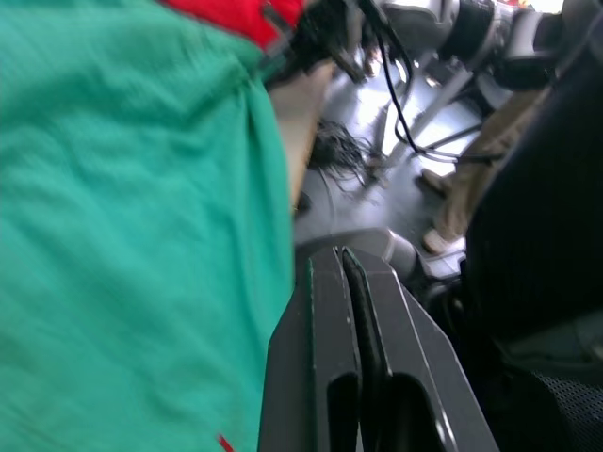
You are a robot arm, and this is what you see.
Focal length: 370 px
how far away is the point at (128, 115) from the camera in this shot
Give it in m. 0.243 m.
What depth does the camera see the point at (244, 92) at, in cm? 31.9 cm.
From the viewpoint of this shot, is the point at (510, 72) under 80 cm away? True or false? True.
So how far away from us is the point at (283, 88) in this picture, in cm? 37.3 cm.
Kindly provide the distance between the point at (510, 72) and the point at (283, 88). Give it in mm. 231 mm.
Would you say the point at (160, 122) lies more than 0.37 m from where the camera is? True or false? False.
